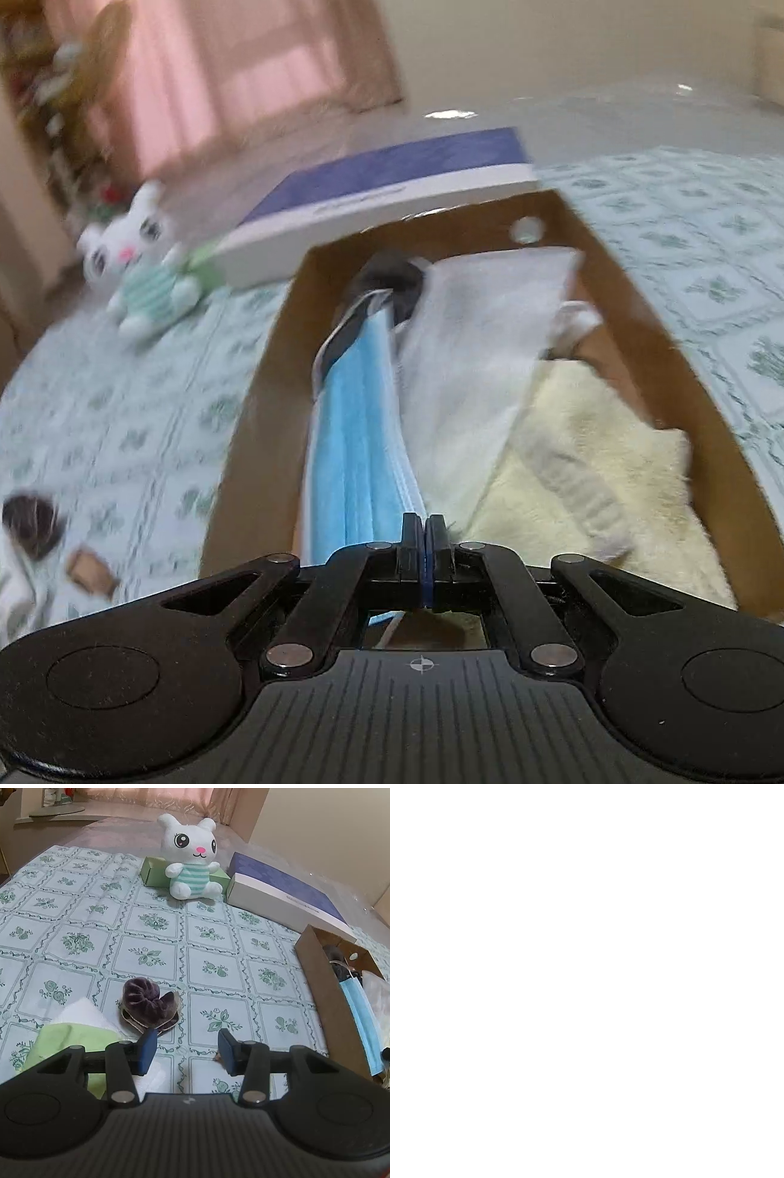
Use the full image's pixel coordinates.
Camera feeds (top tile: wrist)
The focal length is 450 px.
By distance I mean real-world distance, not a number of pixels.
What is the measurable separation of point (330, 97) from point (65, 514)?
1.912 m

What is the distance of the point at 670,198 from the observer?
1.283 feet

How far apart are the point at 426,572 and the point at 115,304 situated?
20.12 inches

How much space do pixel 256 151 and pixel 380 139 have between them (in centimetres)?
89.2

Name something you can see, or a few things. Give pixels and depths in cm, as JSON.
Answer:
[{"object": "blue face mask", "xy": [359, 434], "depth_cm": 20.8}, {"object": "brown cardboard box", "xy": [718, 416], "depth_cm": 13.9}, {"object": "white plush bunny", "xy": [142, 266], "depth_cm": 45.3}, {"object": "pale yellow towel", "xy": [598, 465], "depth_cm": 15.9}, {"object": "white cloth", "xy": [483, 338], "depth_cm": 20.4}]

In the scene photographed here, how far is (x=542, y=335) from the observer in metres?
0.193

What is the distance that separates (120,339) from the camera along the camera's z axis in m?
0.529

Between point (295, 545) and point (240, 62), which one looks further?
point (240, 62)

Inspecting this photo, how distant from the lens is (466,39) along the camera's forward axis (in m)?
0.926

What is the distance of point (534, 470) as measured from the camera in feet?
0.535

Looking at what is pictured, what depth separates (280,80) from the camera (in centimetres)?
156.2

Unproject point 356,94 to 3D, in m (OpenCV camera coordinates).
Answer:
(-0.169, -1.241, 1.583)

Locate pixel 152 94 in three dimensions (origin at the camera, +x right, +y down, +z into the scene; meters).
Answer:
(-1.116, -1.371, 1.511)

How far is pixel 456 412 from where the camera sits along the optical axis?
7.33 inches

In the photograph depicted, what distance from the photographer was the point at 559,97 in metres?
0.937

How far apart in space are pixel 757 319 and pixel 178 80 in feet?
7.265

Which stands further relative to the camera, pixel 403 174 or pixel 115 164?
pixel 115 164

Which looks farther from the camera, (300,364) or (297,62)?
(297,62)
